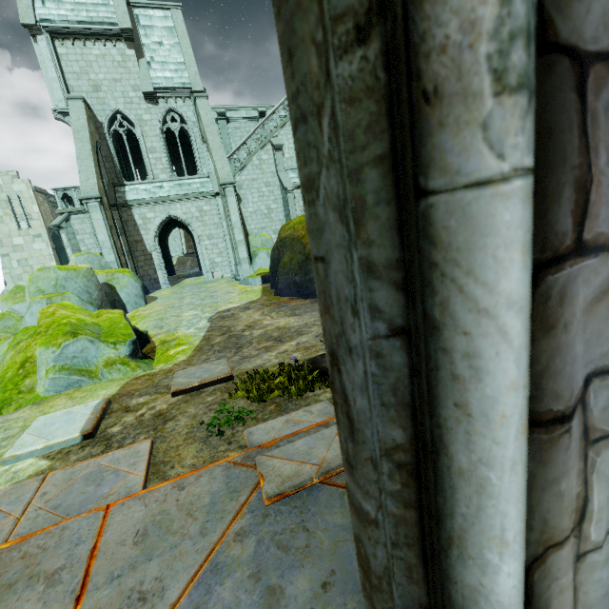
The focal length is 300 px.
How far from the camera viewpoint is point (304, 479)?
8.48 ft

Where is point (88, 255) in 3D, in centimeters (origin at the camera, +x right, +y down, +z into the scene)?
(-1104, -251, 1560)

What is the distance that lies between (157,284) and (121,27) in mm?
15263

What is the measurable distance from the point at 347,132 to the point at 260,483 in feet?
9.73

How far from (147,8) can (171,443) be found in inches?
1138

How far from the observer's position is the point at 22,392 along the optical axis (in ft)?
23.5

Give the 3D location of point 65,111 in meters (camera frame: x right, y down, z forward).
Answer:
(-14.23, -11.46, 18.11)

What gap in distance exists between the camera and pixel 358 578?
185 centimetres

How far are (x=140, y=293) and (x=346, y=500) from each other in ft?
50.9

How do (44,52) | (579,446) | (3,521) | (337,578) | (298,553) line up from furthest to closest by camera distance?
1. (44,52)
2. (3,521)
3. (298,553)
4. (337,578)
5. (579,446)

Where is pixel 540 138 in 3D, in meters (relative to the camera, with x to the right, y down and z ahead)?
(0.24, -0.17, 0.32)

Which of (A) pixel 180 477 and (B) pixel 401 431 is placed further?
(A) pixel 180 477

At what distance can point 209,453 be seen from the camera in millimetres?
3494

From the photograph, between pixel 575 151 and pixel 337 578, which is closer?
pixel 575 151

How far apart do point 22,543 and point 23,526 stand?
0.47 meters

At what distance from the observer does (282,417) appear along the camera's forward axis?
3.66 meters

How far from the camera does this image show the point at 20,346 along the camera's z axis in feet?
28.2

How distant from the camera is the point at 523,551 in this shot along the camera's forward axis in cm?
36

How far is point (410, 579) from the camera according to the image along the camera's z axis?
46cm

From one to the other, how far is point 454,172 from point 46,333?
909 cm

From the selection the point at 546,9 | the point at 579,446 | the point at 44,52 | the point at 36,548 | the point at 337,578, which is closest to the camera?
the point at 546,9

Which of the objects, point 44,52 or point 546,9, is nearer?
point 546,9

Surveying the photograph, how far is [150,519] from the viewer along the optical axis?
8.20ft
